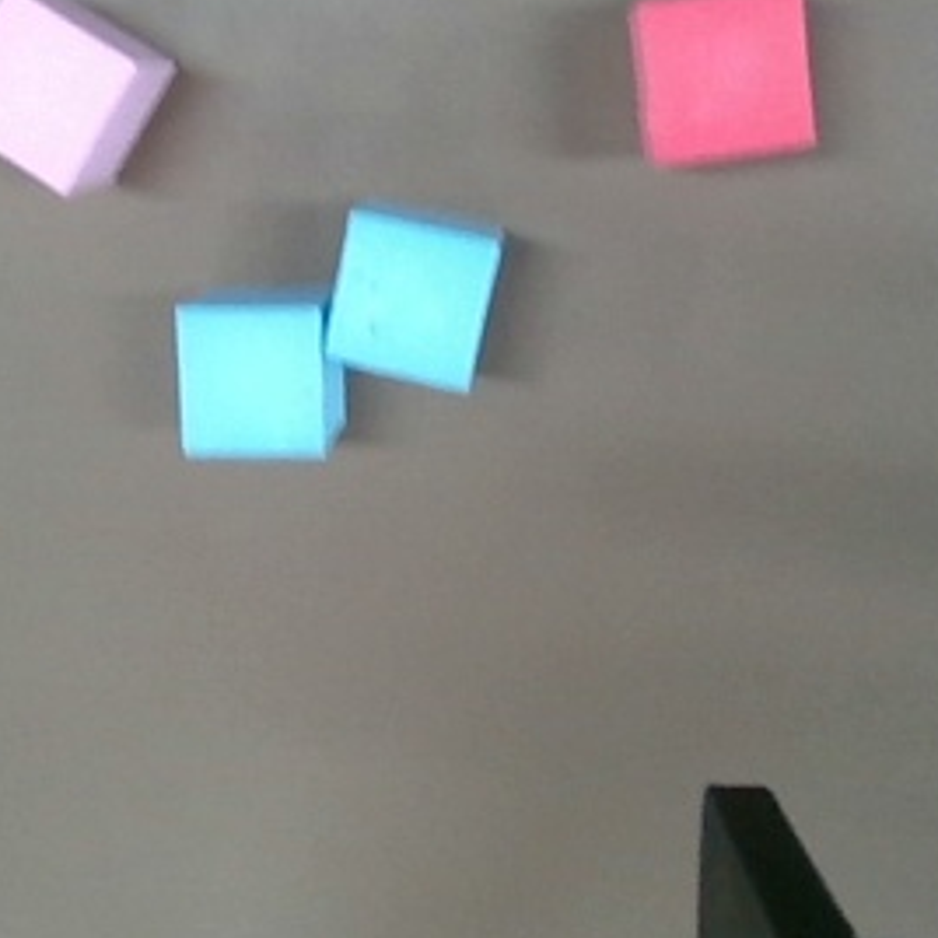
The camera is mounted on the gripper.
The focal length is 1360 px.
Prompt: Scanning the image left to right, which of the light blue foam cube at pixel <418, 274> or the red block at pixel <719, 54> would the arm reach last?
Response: the red block

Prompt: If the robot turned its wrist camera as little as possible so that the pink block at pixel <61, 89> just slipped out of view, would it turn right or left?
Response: right

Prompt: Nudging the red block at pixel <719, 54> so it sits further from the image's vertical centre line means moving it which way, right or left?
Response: right

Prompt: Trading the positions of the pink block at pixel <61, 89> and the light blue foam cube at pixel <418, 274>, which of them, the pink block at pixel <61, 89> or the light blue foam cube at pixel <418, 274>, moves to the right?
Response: the pink block

